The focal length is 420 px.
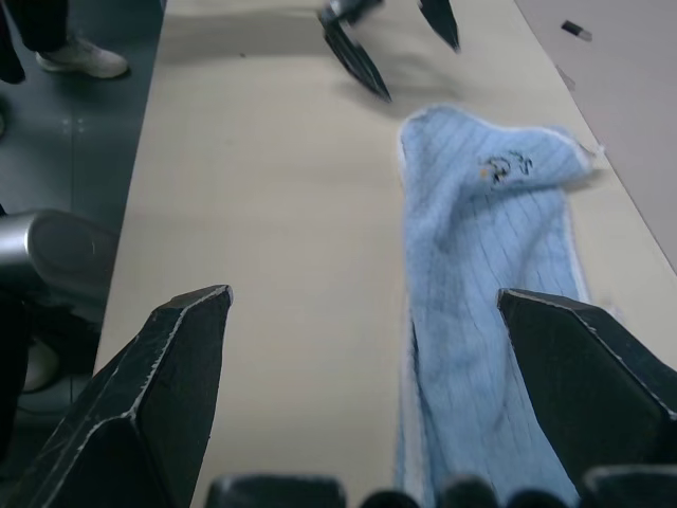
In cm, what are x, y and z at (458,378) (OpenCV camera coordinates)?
(6.7, 6.7, 22.3)

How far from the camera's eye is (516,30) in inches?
17.12

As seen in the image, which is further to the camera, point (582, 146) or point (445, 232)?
point (582, 146)

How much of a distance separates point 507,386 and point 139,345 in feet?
0.682

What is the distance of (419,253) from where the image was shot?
0.258 m

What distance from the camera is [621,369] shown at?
0.063 meters

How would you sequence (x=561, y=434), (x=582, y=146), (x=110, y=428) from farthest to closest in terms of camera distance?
(x=582, y=146) → (x=561, y=434) → (x=110, y=428)

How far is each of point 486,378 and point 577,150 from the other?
0.207 metres

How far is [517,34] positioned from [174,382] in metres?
0.493

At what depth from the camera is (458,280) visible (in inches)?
9.93

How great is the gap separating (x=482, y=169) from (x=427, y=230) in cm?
7.4

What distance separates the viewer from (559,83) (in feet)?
1.297

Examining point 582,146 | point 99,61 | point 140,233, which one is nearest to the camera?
point 140,233

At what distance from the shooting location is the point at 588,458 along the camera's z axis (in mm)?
71

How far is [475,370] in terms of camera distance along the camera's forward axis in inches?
8.87

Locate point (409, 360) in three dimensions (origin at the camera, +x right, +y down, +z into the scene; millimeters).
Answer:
(42, 58, 226)

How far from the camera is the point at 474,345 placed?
0.764ft

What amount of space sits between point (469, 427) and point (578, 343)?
0.158m

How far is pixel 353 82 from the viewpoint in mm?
353

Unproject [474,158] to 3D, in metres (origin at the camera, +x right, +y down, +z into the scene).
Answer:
(0.105, -0.071, 0.309)

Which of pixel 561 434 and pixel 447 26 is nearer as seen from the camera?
pixel 561 434

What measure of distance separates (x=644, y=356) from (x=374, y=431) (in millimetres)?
166
